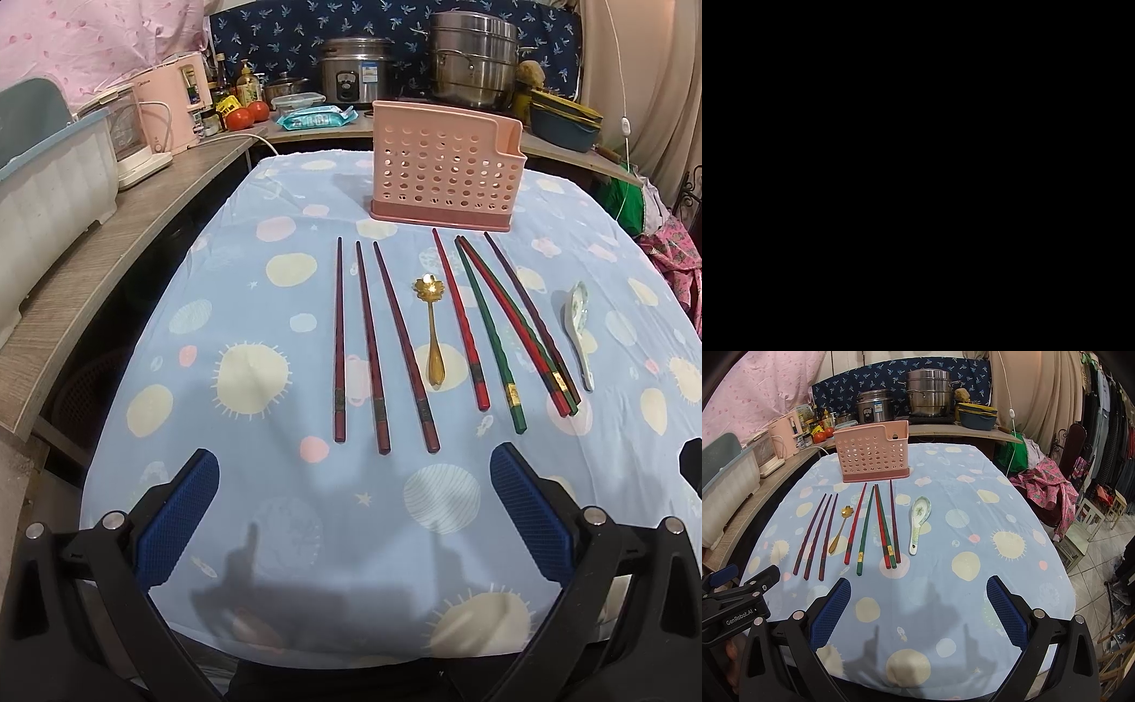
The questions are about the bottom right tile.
- Give me the direct distance from the white ceramic spoon at x=918, y=524 to the rice cooker at x=875, y=409. (in mm) Return JSON.
- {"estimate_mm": 955}
- How far is the surface at x=802, y=435 from the stacked steel steamer at x=929, y=393 (mm)? Return JSON.
- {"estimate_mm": 838}
- Okay, the white ceramic spoon at x=918, y=524 versus the rice cooker at x=875, y=409: which one's closer to the camera? Return JSON.
- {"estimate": "white ceramic spoon"}
- For this image, determine the depth of the stacked steel steamer at x=929, y=393. (in mm) Return JSON.
- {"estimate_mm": 697}
- Judging from the image, how far is the surface at x=879, y=531 from the surface at x=920, y=421 (mm)? Return JSON.
- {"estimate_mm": 848}
- Do you think the surface at x=920, y=421 or the surface at x=879, y=531 is closer to the camera? Return JSON.
- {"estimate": "surface at x=879, y=531"}
- From the camera, how far is the surface at x=786, y=519 (mm)? Return JSON.
- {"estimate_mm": 325}
- The surface at x=891, y=670: less than 90 mm from camera? Return JSON.
- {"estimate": false}
